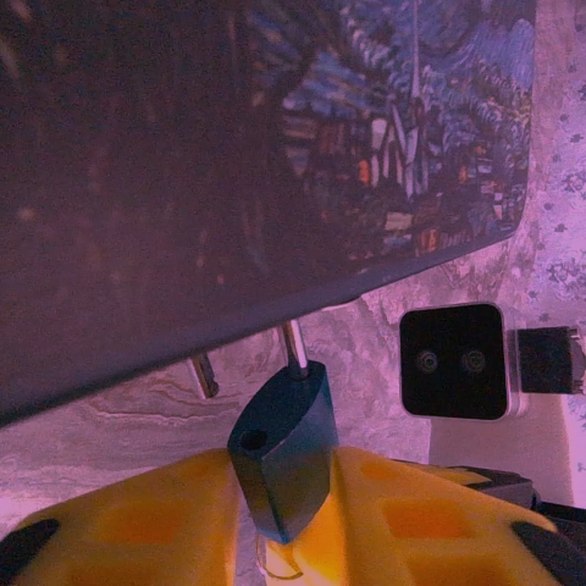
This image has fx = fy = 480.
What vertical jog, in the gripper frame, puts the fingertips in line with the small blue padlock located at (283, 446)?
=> 13 millimetres up.
